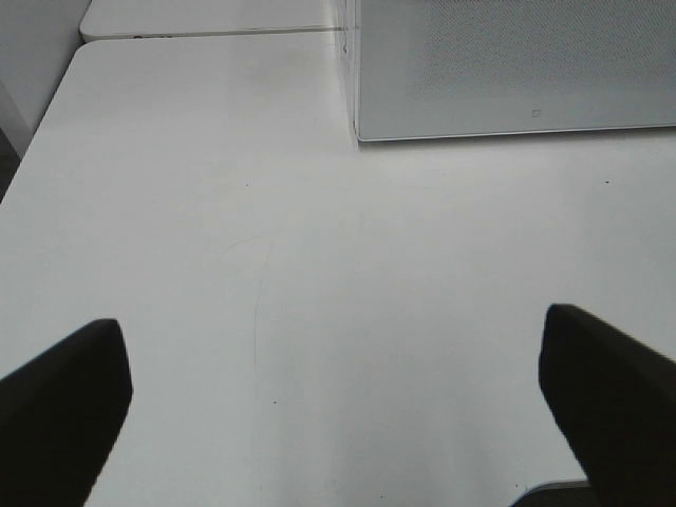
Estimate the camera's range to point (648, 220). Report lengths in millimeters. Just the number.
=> 462
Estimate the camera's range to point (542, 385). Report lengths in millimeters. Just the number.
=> 123
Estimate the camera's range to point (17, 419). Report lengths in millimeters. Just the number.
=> 82
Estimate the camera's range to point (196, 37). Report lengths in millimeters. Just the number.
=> 687
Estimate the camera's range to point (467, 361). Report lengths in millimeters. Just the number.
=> 381
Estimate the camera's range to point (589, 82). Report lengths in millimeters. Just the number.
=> 483
